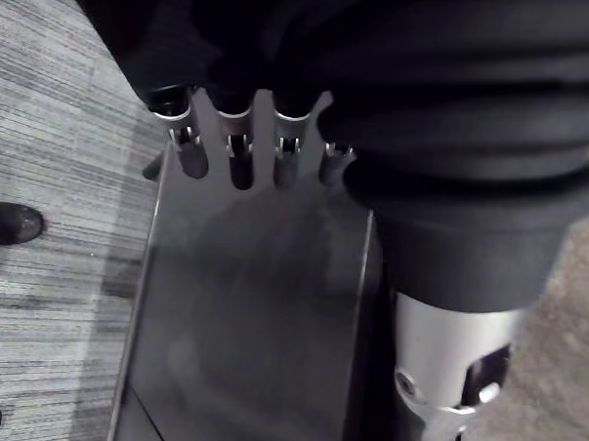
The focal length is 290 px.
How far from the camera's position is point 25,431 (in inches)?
20.01

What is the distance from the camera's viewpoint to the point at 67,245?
0.55 m

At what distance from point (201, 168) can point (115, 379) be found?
64.5cm

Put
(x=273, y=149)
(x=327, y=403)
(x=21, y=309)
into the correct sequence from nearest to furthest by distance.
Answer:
(x=327, y=403), (x=273, y=149), (x=21, y=309)

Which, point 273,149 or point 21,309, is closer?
point 273,149

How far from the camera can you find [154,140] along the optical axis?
63.7 centimetres

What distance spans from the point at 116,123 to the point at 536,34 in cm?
69.3

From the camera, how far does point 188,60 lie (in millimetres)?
68

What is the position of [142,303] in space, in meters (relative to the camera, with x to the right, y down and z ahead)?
(-0.183, 0.100, 0.356)

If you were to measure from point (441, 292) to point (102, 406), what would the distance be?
76.0 cm

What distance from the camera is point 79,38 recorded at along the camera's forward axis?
0.55 m

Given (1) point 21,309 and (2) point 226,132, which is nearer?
(2) point 226,132

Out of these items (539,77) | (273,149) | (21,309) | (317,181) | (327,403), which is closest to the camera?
(539,77)

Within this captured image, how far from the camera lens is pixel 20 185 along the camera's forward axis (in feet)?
1.65

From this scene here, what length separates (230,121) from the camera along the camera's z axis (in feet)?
0.46

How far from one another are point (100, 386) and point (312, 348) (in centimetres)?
64.5

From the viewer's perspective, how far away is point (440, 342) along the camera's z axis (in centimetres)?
6.3

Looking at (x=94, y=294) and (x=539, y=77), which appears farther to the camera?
(x=94, y=294)

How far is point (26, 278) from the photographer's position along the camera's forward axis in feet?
1.67

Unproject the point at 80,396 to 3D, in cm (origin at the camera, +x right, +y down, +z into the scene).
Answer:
(-40.9, 33.8, 56.4)

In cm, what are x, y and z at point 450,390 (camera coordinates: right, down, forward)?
(3.5, 3.8, 6.6)

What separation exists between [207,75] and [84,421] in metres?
0.76

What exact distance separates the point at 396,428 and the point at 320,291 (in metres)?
0.06
